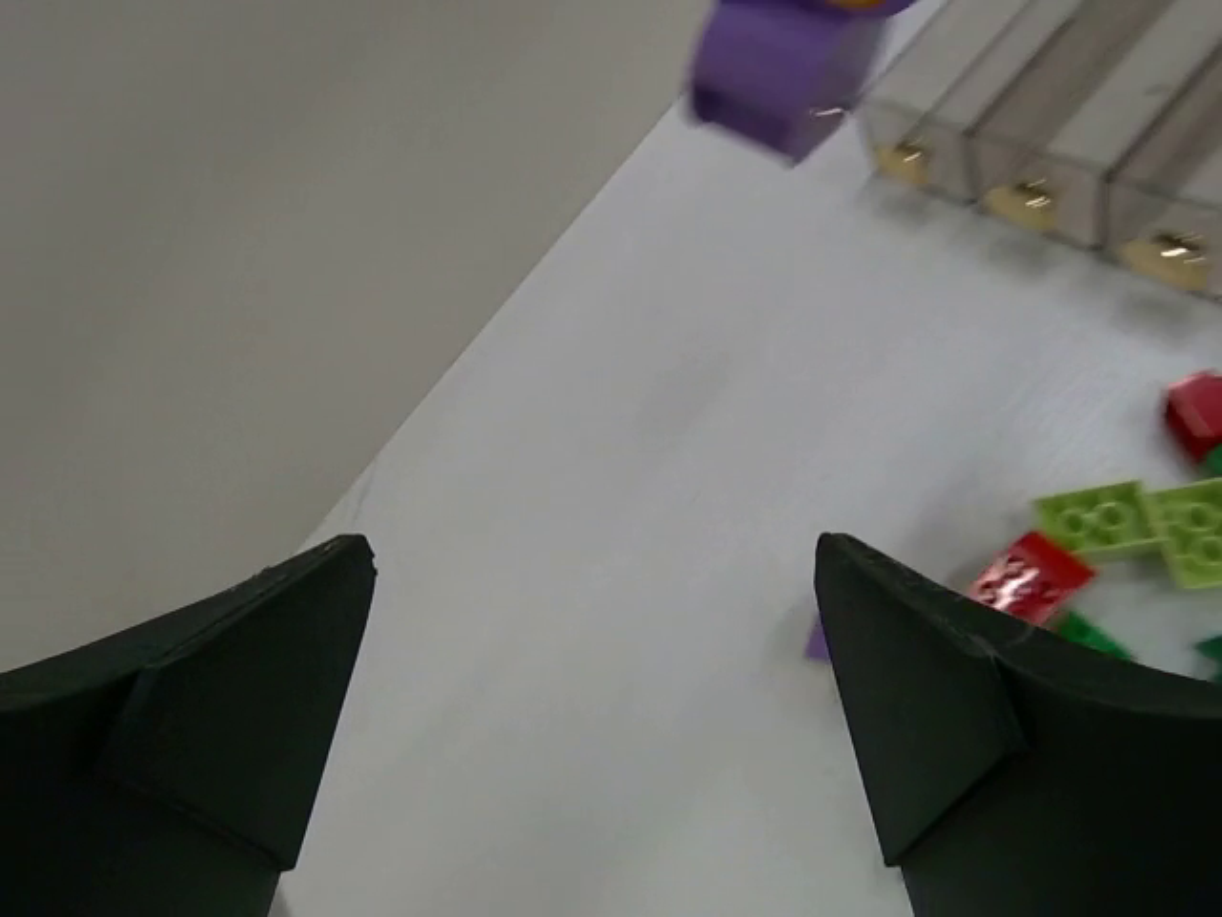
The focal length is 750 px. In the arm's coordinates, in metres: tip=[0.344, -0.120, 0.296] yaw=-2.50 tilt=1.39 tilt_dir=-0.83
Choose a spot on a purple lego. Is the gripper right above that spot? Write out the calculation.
Purple lego: pixel (783, 67)
Going straight down, the gripper lands at: (883, 730)
Gap right in the picture: about 0.054 m, ignoring height (the point only appears left of the landing spot because of the viewpoint)
Gap up in the picture: about 0.119 m
Picture right, in the arm's axes = (cos(yaw), sin(yaw)) = (cos(-2.50), sin(-2.50)) = (-0.801, -0.598)
Picture up, in the arm's axes = (-sin(yaw), cos(yaw)) = (0.598, -0.801)
Move = gap right * picture right + gap up * picture up = 0.054 * (-0.801, -0.598) + 0.119 * (0.598, -0.801) = (0.028, -0.128) m
Goal = tip + move = (0.344, -0.120) + (0.028, -0.128) = (0.372, -0.248) m
Length of the move = sqrt(0.028^2 + (-0.128)^2) = 0.131 m
Lined up (within 0.02 m)? 0.131 >= 0.02, so no
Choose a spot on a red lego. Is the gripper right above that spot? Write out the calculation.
Red lego: pixel (1033, 574)
Going straight down, the gripper lands at: (883, 730)
Gap right in the picture: about 0.083 m
Gap up in the picture: about 0.054 m
Picture right, in the arm's axes = (cos(yaw), sin(yaw)) = (cos(-2.50), sin(-2.50)) = (-0.801, -0.598)
Picture up, in the arm's axes = (-sin(yaw), cos(yaw)) = (0.598, -0.801)
Move = gap right * picture right + gap up * picture up = 0.083 * (-0.801, -0.598) + 0.054 * (0.598, -0.801) = (-0.034, -0.093) m
Goal = tip + move = (0.344, -0.120) + (-0.034, -0.093) = (0.310, -0.213) m
Length of the move = sqrt((-0.034)^2 + (-0.093)^2) = 0.099 m
Lined up (within 0.02 m)? 0.099 >= 0.02, so no
